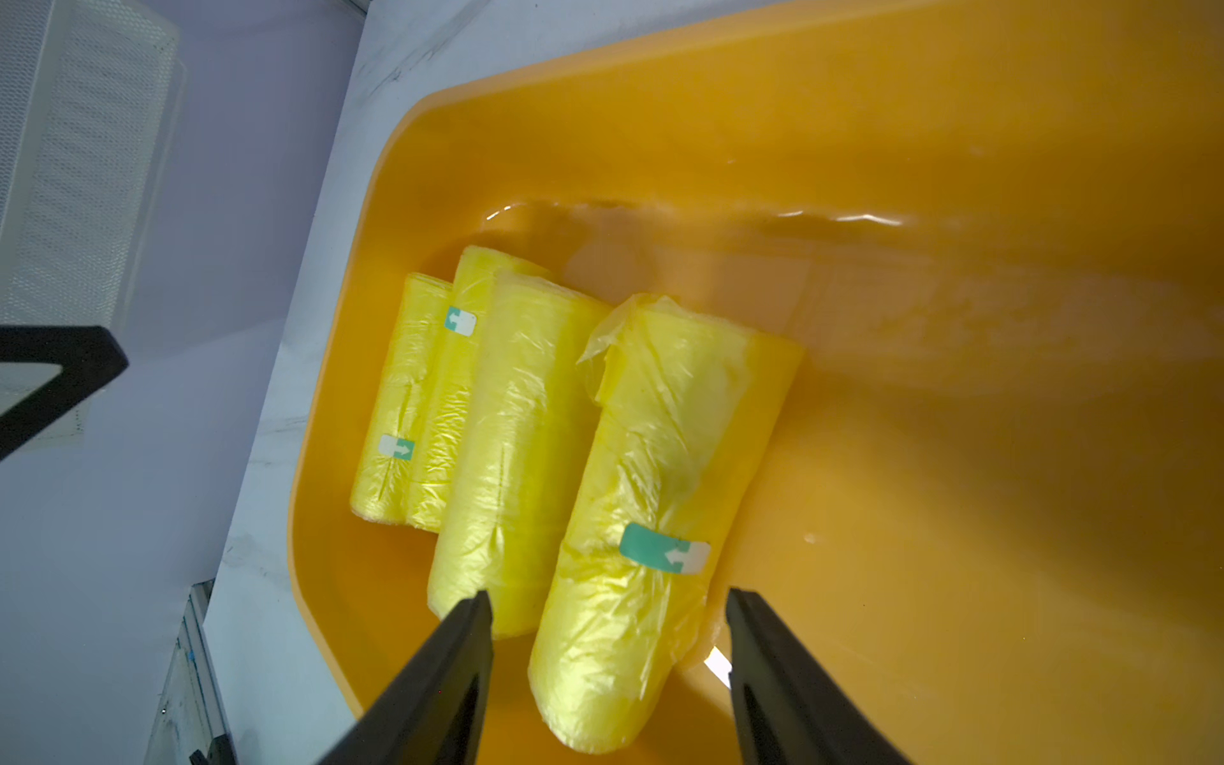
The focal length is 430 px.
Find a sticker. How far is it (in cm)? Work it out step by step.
Position in the image: (662, 553)
Endpoints: (621, 540), (705, 563)
Size in the image = √((705 - 621)² + (563 - 540)²) = 87 px
Physical size ≈ 2.8 cm
Depth = focal length × physical size / size in the image = 430 × 2.8 / 87 = 13.8 cm
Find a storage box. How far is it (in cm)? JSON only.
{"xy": [960, 496], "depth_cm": 12.8}
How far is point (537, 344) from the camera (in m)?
0.16
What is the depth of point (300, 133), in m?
0.48
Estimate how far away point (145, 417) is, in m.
0.47
